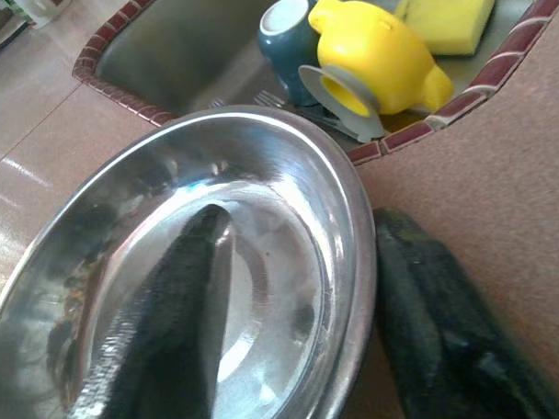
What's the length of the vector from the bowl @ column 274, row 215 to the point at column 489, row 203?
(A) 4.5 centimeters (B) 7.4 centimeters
(B) 7.4 centimeters
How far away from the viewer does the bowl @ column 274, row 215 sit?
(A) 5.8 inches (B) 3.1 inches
(A) 5.8 inches
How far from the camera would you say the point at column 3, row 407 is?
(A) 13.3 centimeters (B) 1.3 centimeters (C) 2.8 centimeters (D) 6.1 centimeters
(A) 13.3 centimeters
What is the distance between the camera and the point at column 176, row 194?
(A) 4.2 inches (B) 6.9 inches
(B) 6.9 inches
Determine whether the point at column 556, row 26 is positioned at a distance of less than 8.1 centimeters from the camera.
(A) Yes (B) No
(B) No
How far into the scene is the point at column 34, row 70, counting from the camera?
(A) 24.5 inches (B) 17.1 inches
(B) 17.1 inches
